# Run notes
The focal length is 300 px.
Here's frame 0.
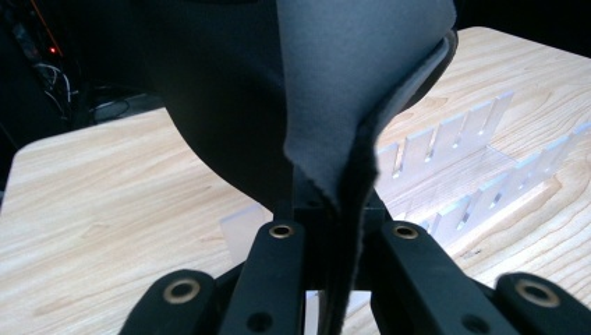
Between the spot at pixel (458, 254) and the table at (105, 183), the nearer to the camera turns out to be the spot at pixel (458, 254).
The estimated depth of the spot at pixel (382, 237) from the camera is 7 centimetres.
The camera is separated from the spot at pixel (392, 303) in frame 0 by 7 centimetres.
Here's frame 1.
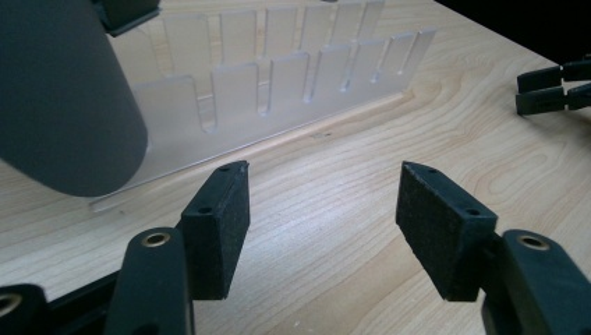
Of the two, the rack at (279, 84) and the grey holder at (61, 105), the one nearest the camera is the grey holder.
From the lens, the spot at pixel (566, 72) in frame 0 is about 45 centimetres away.
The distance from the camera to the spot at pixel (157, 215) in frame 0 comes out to 27 centimetres.
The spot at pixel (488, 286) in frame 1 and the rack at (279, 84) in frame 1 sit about 16 centimetres from each other.
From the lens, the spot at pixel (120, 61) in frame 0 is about 140 centimetres away.
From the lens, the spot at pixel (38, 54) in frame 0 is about 133 centimetres away.
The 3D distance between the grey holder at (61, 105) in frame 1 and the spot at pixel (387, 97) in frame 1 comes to 27 centimetres.
